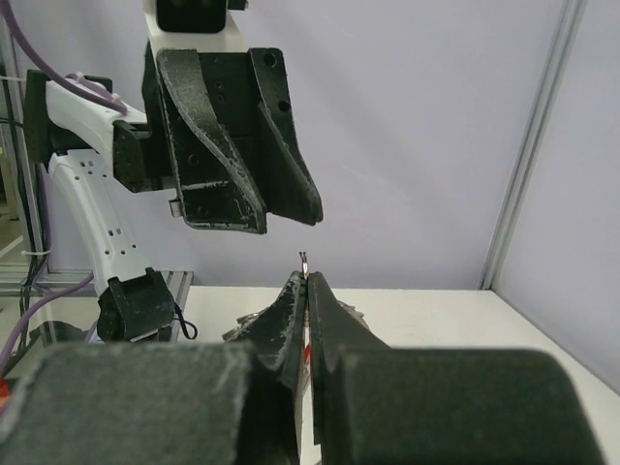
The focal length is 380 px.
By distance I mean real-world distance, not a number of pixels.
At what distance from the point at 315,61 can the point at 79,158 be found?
1.459ft

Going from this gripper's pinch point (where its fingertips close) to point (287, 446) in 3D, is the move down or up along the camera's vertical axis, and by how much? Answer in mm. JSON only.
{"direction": "down", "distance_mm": 20}

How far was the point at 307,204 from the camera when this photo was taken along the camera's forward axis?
0.597ft

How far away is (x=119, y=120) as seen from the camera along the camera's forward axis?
36.7 cm

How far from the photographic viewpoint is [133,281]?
0.47 meters

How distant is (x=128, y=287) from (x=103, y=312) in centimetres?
4.3

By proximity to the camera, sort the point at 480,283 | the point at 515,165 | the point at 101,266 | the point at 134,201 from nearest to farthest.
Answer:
the point at 101,266, the point at 134,201, the point at 515,165, the point at 480,283

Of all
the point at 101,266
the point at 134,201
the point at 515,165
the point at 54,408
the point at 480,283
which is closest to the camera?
the point at 54,408

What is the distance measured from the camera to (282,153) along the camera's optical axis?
19.7cm

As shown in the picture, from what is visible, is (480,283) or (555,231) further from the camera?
(480,283)

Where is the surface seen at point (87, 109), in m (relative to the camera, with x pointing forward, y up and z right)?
(0.404, 0.135, -0.242)

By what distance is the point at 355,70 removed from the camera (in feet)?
2.39

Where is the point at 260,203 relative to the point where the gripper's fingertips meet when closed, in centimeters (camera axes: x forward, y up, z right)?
(2.1, 3.2, -2.2)

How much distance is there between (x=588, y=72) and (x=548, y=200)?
0.25 metres

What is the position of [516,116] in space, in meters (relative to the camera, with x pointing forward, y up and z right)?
(0.818, 0.259, 0.450)

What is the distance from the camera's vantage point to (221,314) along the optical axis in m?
0.69

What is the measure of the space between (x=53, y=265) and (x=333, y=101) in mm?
657

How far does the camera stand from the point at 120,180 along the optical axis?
1.170ft

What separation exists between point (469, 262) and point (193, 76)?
34.65 inches

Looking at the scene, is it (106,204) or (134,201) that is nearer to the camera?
(106,204)

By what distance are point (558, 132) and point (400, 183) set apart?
33.4cm

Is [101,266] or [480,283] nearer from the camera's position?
[101,266]

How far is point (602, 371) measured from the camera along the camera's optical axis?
2.136ft

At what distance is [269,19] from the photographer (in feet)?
2.21

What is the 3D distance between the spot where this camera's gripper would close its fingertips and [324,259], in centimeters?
72.0

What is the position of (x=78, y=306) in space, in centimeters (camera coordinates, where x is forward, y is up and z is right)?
(70.8, -13.6, -44.1)

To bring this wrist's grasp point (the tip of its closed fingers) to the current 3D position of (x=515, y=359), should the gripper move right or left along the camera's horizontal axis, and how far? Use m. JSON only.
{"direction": "right", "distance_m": 0.020}
